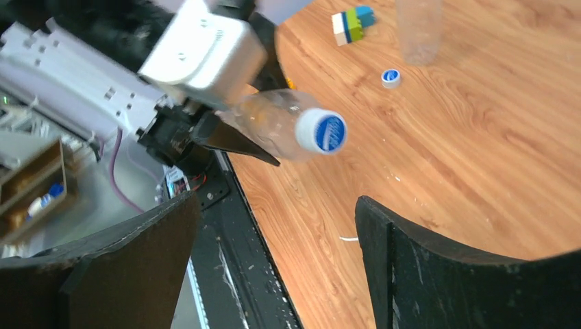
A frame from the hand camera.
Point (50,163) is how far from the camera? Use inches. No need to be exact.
31 inches
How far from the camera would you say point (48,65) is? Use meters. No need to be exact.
0.39 meters
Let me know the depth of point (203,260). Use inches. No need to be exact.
18 inches
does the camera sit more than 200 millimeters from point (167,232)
no
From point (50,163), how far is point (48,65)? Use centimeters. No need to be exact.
54 centimeters
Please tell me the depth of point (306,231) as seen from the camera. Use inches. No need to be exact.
17 inches
